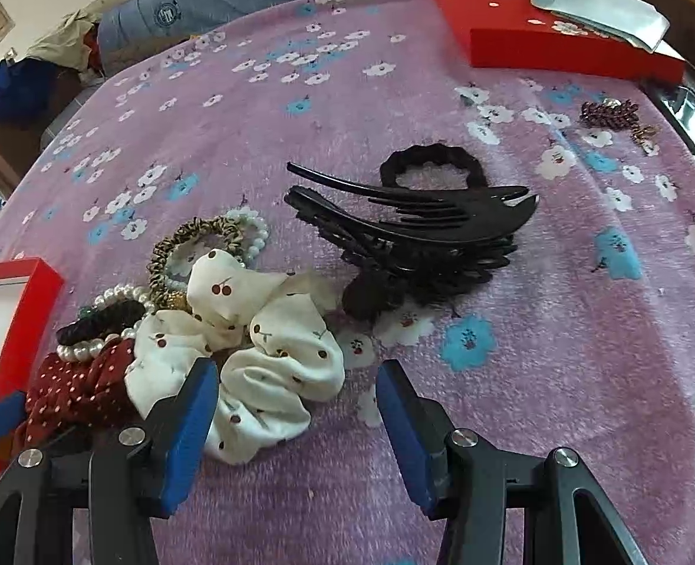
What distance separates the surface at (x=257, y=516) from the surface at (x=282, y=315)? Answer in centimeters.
8.1
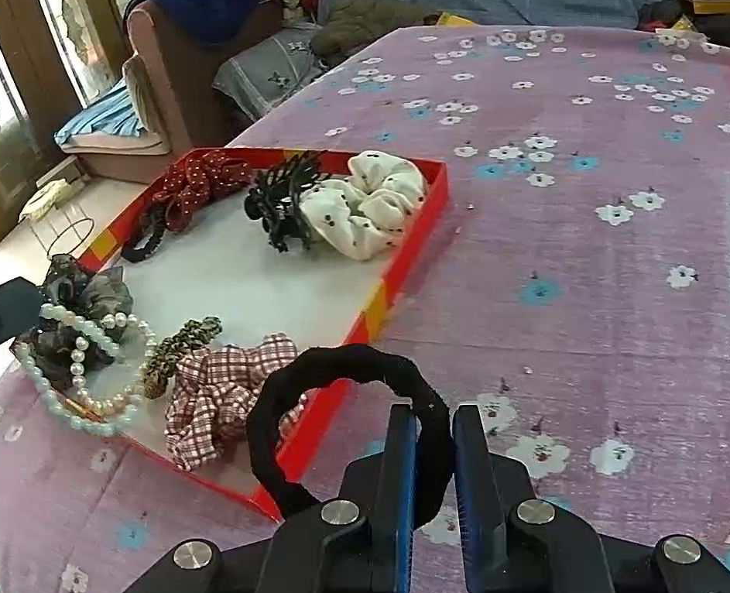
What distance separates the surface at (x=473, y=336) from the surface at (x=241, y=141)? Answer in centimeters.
37.9
